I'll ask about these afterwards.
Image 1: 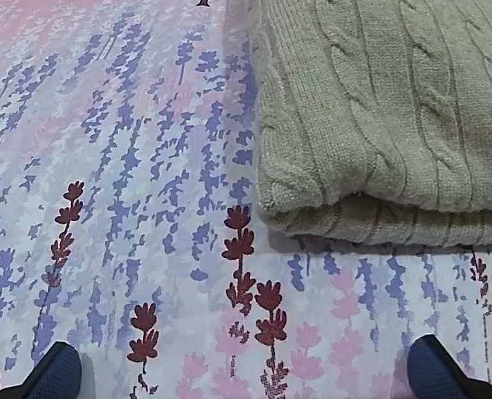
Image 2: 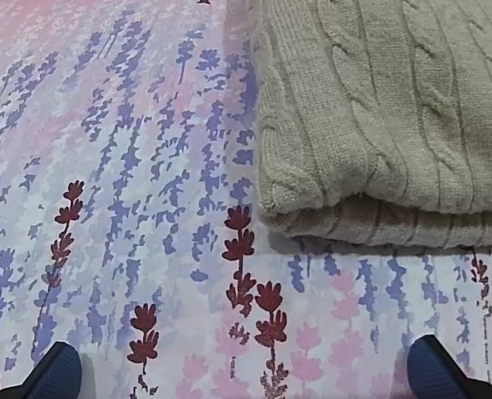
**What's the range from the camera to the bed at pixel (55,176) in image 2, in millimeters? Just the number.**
151

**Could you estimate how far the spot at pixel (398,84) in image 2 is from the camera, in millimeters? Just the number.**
117

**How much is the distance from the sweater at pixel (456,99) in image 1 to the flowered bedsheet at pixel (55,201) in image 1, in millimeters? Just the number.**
154

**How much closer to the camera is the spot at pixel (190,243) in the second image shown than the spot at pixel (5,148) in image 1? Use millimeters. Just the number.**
27

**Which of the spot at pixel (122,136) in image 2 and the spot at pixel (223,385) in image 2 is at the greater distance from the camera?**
spot at pixel (122,136) in image 2

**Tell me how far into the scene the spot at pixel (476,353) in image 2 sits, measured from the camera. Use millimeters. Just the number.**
111

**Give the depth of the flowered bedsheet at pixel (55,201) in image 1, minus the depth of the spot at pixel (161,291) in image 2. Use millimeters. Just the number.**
20

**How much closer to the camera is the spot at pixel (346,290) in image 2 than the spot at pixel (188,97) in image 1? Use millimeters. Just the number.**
47

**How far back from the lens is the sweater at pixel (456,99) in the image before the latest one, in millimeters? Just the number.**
115

